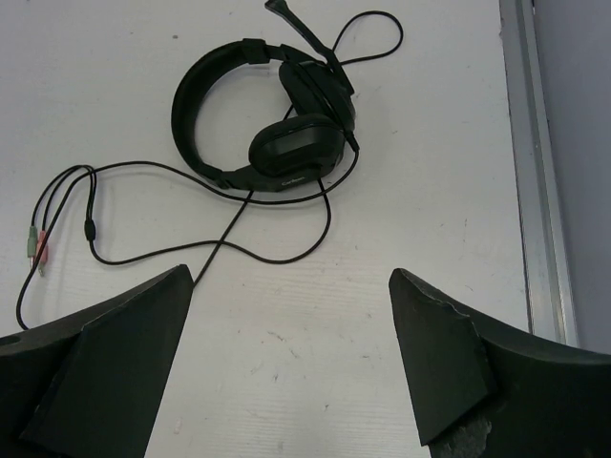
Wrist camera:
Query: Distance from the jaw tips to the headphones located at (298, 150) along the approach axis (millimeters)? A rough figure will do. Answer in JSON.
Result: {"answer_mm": 186}
